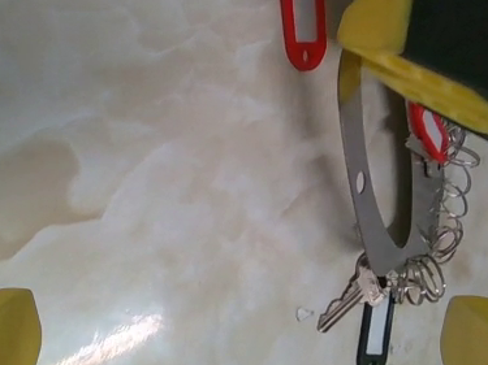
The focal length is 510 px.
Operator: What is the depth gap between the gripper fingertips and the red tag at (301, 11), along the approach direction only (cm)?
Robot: 13.8
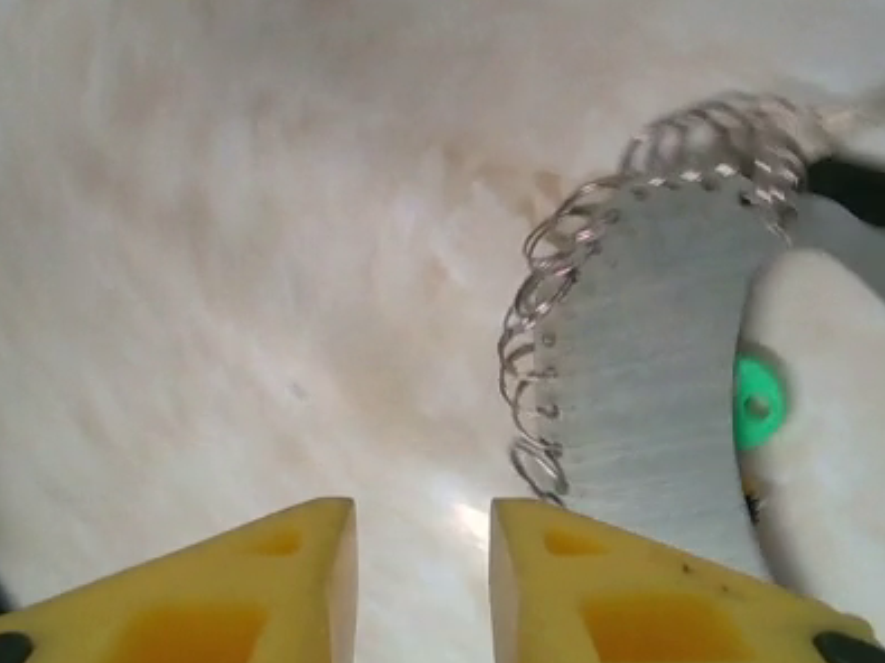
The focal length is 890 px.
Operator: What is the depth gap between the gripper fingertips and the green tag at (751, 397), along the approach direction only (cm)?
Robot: 10.7
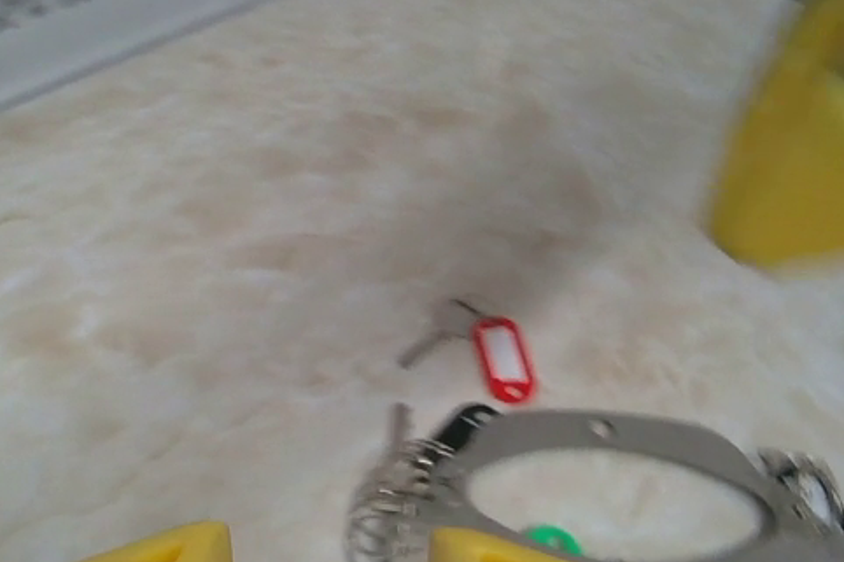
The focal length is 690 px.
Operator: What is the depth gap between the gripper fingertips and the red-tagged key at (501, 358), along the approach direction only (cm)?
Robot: 20.7
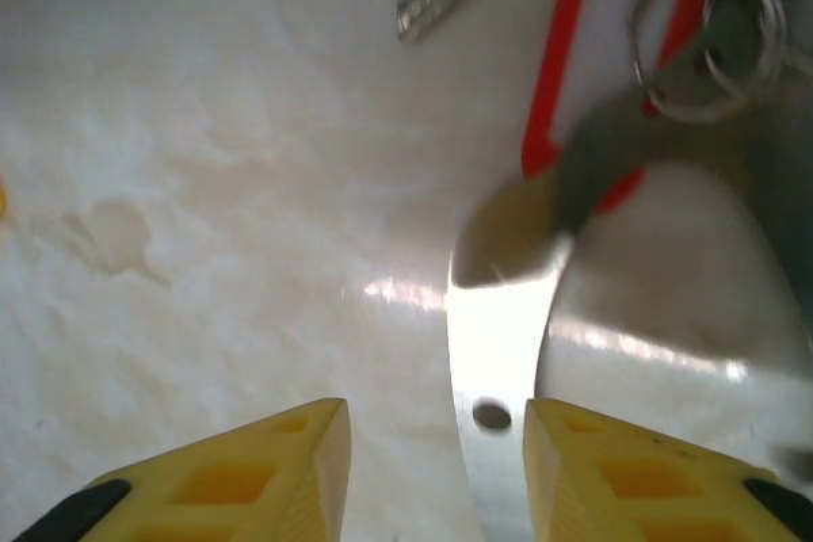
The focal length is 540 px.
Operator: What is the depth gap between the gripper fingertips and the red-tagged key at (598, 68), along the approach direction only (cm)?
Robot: 2.3
